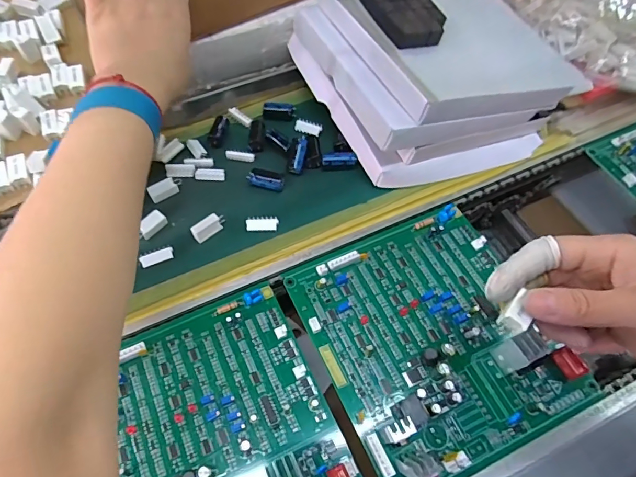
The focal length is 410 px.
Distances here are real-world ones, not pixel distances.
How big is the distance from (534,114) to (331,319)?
27.2 centimetres

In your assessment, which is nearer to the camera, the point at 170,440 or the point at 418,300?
the point at 170,440

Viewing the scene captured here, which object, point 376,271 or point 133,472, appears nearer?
point 133,472

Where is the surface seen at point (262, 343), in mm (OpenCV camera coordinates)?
(-44, 83, 323)

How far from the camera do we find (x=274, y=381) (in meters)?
0.31

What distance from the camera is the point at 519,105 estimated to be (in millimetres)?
393

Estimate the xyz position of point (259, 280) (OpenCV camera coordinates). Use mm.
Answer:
(-51, 36, 348)

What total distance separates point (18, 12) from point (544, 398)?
0.56m

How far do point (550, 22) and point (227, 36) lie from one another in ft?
1.12

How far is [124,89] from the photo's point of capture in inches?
9.89

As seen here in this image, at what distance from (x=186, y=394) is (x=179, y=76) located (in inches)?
9.45

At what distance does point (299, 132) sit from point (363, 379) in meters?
0.25

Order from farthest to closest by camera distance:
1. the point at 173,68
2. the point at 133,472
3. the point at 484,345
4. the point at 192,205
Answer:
the point at 192,205
the point at 484,345
the point at 173,68
the point at 133,472

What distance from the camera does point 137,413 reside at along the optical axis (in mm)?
290

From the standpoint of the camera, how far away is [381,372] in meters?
0.32

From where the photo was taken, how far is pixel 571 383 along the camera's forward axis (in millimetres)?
324

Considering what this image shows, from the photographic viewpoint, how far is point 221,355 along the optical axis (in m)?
0.32

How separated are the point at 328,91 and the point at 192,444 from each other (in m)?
0.33

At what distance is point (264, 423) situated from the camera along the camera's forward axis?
0.29 m

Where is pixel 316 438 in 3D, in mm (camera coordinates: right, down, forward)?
(-2, 141, 293)

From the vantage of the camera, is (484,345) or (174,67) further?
(484,345)

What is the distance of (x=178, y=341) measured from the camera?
1.042 feet

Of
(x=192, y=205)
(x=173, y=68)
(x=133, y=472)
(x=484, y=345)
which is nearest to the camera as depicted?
(x=133, y=472)
